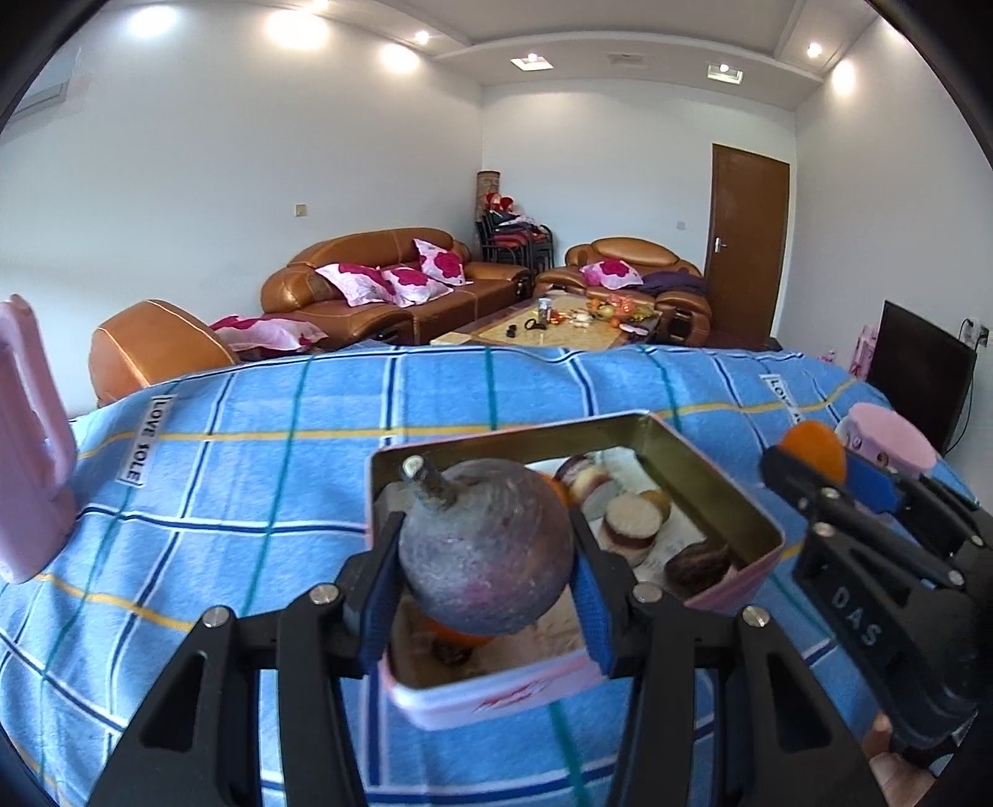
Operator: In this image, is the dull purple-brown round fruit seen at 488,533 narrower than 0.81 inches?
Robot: Nope.
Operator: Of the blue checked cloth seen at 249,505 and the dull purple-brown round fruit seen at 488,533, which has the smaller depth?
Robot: Should be the dull purple-brown round fruit.
